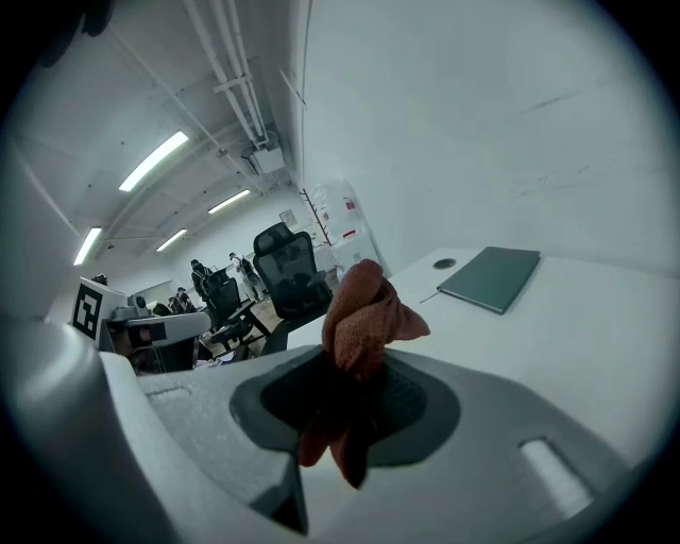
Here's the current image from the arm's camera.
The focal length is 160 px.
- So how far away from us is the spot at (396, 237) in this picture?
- 90.1 cm
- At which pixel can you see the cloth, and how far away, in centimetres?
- (361, 308), 10.4 cm
